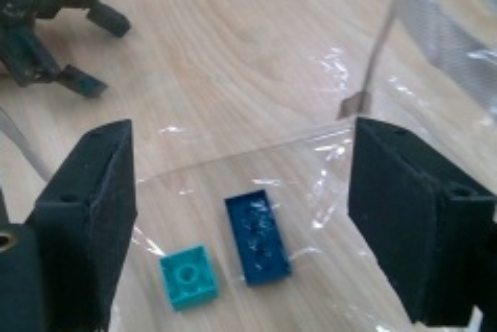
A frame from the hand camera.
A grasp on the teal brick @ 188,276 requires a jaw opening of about 0.034 meters.
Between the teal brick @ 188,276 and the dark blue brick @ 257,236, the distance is 0.055 meters.
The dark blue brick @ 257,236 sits 0.317 meters from the camera.
